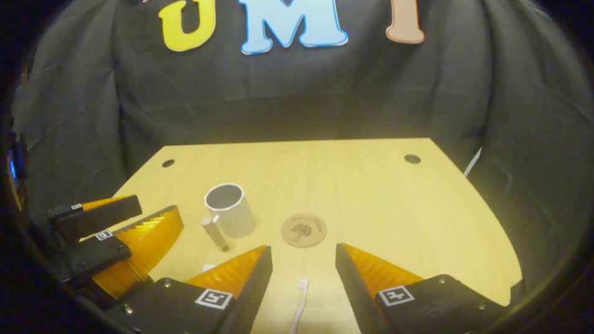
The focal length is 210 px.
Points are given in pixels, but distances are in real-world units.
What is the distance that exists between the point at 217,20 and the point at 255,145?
58.6cm

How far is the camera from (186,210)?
0.447 m

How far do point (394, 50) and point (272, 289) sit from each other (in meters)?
0.782

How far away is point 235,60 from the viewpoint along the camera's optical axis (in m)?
0.622

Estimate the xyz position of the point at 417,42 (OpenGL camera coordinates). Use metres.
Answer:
(0.402, 0.475, -0.477)

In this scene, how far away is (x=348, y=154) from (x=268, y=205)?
1.046 feet

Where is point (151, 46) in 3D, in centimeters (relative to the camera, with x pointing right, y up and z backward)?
(-66.1, 62.0, -58.9)

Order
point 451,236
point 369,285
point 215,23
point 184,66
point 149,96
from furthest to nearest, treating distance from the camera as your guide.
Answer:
1. point 149,96
2. point 184,66
3. point 215,23
4. point 451,236
5. point 369,285

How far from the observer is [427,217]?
1.194ft

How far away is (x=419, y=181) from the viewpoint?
0.471 metres

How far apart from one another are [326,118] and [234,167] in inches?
14.44

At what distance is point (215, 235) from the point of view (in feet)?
0.961

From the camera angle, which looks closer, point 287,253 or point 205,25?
point 287,253

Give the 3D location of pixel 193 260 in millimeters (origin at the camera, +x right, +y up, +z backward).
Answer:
(-197, -200, -316)

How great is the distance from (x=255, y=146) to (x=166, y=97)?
0.499 m

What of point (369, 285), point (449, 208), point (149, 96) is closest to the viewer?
point (369, 285)

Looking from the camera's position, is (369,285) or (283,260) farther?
(283,260)

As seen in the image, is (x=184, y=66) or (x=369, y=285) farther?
(x=184, y=66)

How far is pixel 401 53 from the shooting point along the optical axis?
0.519m

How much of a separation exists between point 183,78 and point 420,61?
0.895m

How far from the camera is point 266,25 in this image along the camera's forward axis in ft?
1.744

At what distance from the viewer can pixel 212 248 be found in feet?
1.129

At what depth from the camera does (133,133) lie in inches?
33.70
